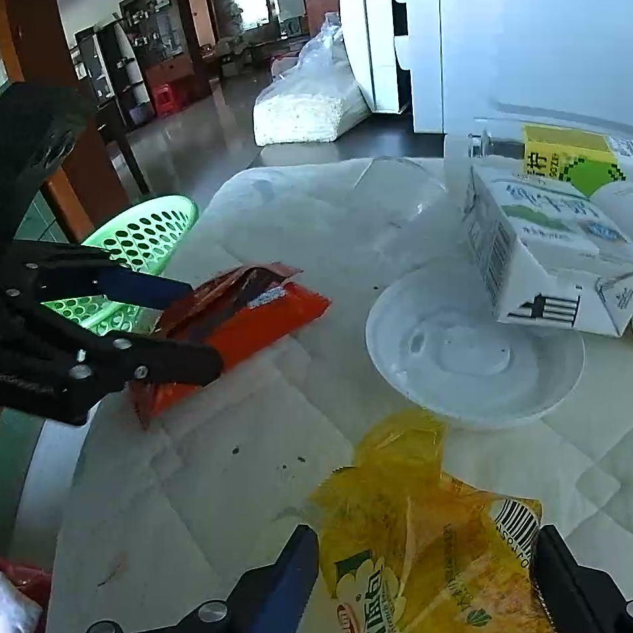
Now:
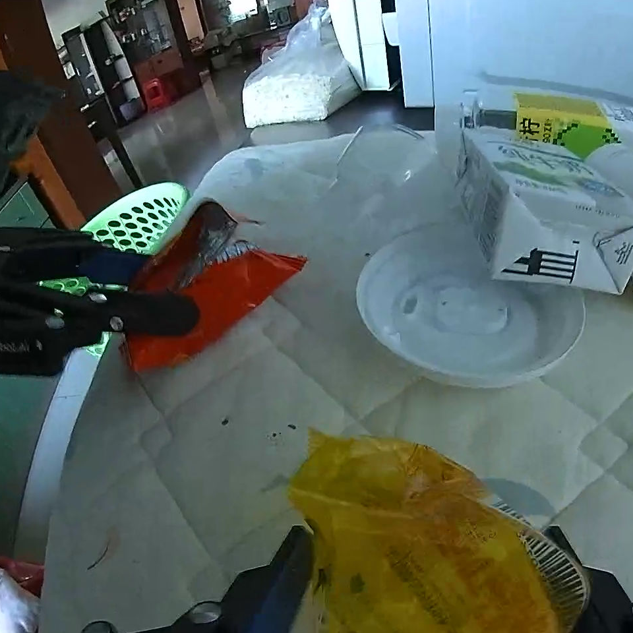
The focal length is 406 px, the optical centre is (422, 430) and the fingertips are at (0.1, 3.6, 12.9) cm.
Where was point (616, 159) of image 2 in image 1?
[621, 198]
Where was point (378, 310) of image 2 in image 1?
[386, 348]
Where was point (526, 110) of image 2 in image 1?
[534, 144]
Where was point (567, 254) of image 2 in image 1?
[570, 299]
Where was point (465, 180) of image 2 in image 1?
[472, 216]
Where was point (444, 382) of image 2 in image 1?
[447, 423]
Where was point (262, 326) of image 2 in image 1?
[273, 357]
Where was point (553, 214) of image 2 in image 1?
[558, 262]
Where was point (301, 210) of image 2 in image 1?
[311, 238]
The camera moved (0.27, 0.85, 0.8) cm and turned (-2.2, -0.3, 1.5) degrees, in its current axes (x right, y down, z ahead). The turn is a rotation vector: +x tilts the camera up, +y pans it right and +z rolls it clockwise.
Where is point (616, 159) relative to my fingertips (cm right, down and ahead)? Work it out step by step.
In image 1: (621, 198)
Lens distortion: too large to triangulate
Depth ≈ 15.6 cm
Right of the camera ≈ 9.9 cm
Down from the camera ≈ -13.9 cm
From the fingertips = (right, down, depth) − fingertips = (9.9, -13.9, 15.6) − (0.1, 3.6, 12.9) = (9.8, -17.5, 2.7) cm
Between the fingers? no
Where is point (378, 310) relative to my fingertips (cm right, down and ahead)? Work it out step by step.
In image 1: (386, 348)
Lens distortion: too large to triangulate
Depth ≈ 16.6 cm
Right of the camera ≈ -1.9 cm
Down from the camera ≈ -5.1 cm
From the fingertips = (right, down, depth) − fingertips = (-1.9, -5.1, 16.6) − (0.1, 3.6, 12.9) = (-2.0, -8.7, 3.7) cm
Between the fingers? no
